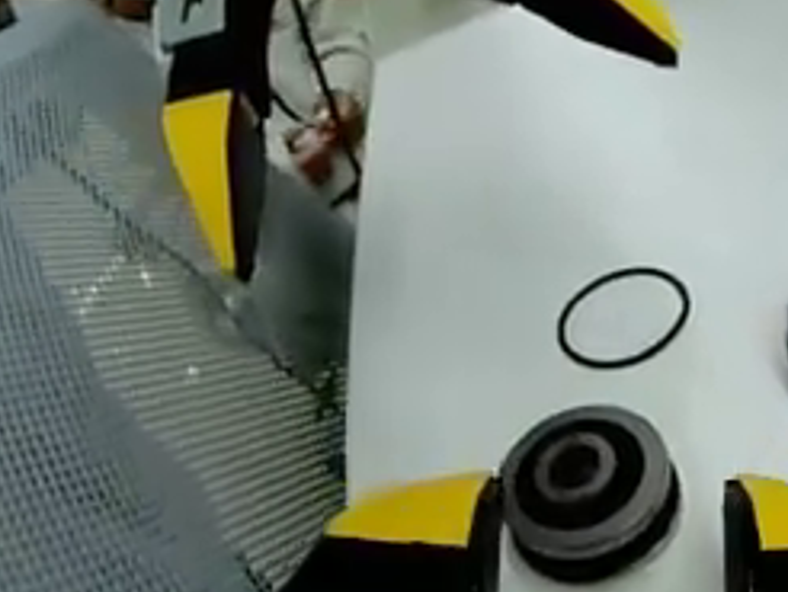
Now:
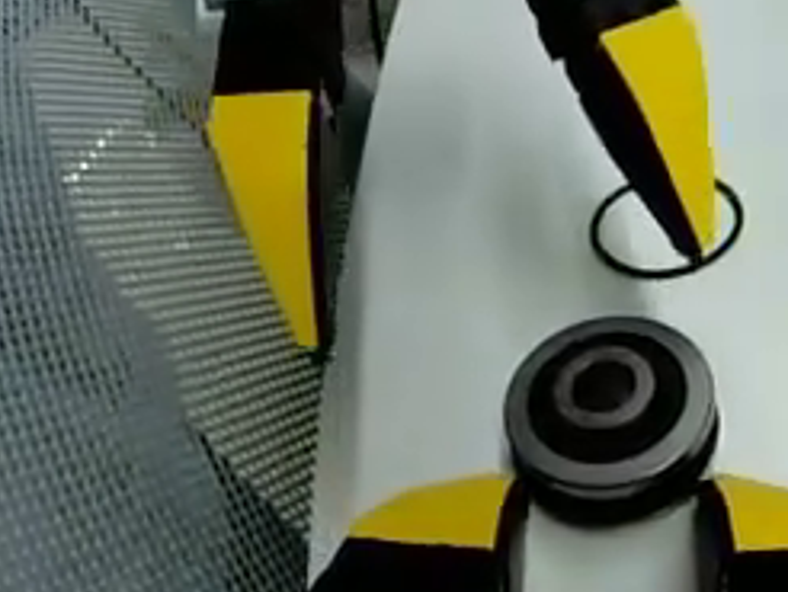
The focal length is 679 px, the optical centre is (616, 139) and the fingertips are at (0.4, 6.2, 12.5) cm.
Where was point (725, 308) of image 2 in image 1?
[677, 381]
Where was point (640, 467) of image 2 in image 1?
[609, 529]
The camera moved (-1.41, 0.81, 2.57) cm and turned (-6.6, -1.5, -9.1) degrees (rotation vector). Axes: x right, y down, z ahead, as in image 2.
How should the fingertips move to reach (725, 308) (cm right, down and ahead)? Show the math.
In image 1: (677, 381)
Lens distortion: small
Without the rotation = (677, 381) rotated by (6.6, 1.5, 9.1) degrees = (661, 304)
Shift in x = 661 - 725 = -64 px
Pixels from centre = 661 - 616 = 45 px
Depth = (focal length * move right - pixels from centre * move ahead) / shift = (679 * (-1.41) - 45 * 2.57) / (-64) = (-957.39 - 115.65) / (-64) = -1073.04 / (-64) = 16.8 cm
Right of the camera ≈ 2.8 cm
Down from the camera ≈ 4.3 cm
From the fingertips = (right, down, depth) - fingertips = (2.8, 4.3, 16.8) - (0.4, 6.2, 12.5) = (2.4, -1.9, 4.3) cm
Between the fingers? no
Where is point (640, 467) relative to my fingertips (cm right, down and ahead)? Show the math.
In image 1: (609, 529)
Lens distortion: too large to triangulate
Estimated depth ≈ 11.2 cm
Right of the camera ≈ 0.4 cm
Down from the camera ≈ 5.9 cm
From the fingertips = (right, down, depth) - fingertips = (0.4, 5.9, 11.2) - (0.4, 6.2, 12.5) = (0.0, -0.3, -1.3) cm
Between the fingers? yes
